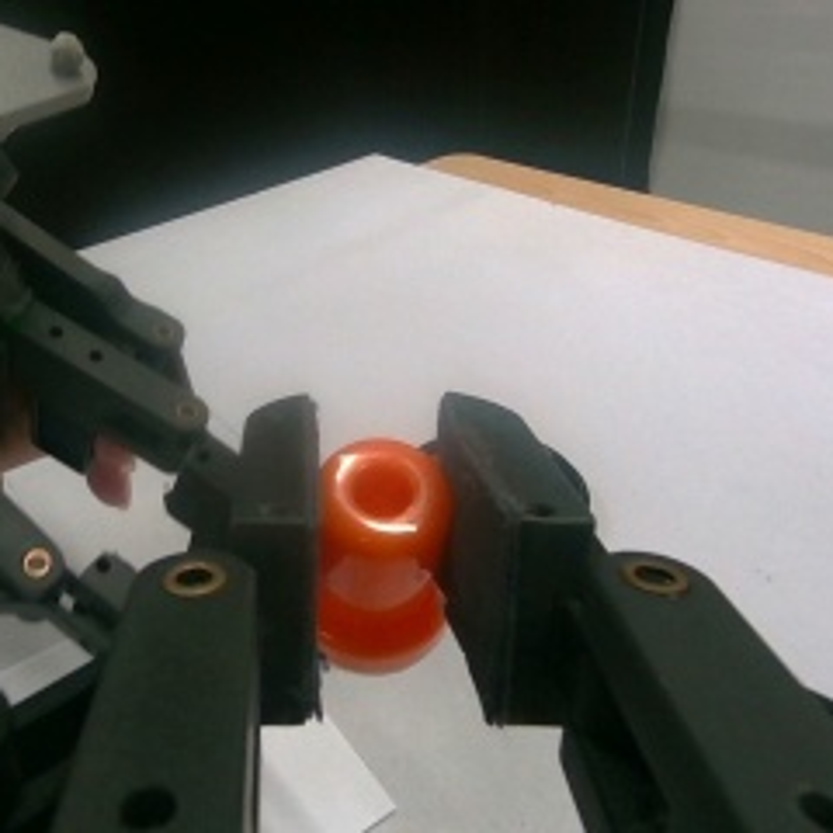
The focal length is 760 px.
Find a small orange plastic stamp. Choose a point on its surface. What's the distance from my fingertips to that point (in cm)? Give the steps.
Where the fingertips would meet: at (370, 473), depth ~ 11.2 cm
Small orange plastic stamp: at (386, 491), depth ~ 9.6 cm
Forward = object depth - fingertip depth = 9.6 - 11.2 = -1.6 cm
Right of the fingertips ~ 0.1 cm
Down from the fingertips ~ 0.1 cm
Distance = sqrt(forward**2 + right**2 + down**2) = sqrt((-1.6)**2 + 0.1**2 + 0.1**2) = 1.6 cm
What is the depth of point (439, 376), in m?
0.351
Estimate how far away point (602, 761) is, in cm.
6.9
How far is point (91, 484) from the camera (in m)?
0.191
